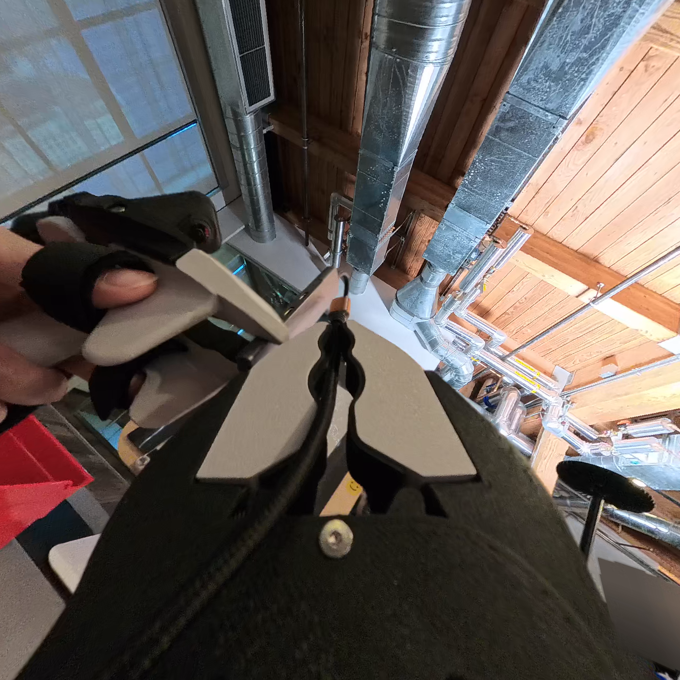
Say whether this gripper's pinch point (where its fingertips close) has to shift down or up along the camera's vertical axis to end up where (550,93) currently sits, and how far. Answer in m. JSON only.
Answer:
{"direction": "up", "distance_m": 1.110}

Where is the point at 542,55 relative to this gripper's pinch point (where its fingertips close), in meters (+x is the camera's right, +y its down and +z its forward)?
(0.873, -1.217, 1.081)

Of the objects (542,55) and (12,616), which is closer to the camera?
(12,616)

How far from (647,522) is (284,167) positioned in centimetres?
563.9

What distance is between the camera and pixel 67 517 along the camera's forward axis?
1.396 feet

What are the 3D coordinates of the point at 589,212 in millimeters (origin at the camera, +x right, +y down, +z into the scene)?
(1765, -905, 2021)

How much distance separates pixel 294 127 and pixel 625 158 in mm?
2530

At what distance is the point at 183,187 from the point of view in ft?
10.241

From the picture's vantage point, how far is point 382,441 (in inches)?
2.84

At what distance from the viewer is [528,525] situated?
5.6 centimetres

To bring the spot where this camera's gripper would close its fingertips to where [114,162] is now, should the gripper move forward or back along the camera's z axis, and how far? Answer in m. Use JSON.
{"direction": "forward", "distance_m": 2.353}

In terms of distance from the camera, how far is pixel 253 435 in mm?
74

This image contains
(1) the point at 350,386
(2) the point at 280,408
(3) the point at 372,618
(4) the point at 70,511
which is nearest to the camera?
(3) the point at 372,618

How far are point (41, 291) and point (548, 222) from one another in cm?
288.2

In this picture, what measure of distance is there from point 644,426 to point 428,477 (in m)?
3.351

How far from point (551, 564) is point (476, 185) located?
83.59 inches

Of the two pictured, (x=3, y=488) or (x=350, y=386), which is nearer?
(x=350, y=386)

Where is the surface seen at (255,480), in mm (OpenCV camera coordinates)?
(-19, 31, 64)

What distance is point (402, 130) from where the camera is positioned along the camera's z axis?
168.9cm

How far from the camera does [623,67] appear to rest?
1.501 metres

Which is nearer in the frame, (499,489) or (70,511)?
(499,489)

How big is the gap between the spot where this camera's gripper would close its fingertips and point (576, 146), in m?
2.574

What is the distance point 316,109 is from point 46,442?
3.344 metres

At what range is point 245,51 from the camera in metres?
1.937

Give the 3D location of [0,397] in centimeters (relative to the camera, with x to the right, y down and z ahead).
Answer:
(-13.1, 2.2, 11.0)

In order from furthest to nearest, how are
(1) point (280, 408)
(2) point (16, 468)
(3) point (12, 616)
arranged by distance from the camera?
1. (2) point (16, 468)
2. (3) point (12, 616)
3. (1) point (280, 408)

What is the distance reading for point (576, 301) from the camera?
8.325 ft
